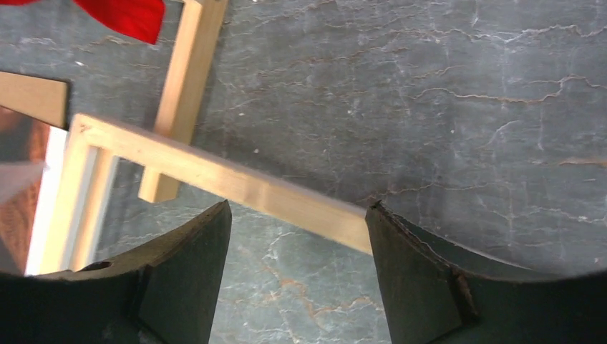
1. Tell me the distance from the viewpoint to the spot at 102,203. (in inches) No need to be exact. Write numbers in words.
Eight inches
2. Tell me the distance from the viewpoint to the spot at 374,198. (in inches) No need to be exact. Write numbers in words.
Seven inches
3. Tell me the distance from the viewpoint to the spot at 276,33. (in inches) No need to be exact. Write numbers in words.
Eight inches
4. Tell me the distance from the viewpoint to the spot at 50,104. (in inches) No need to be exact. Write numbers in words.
Nine inches
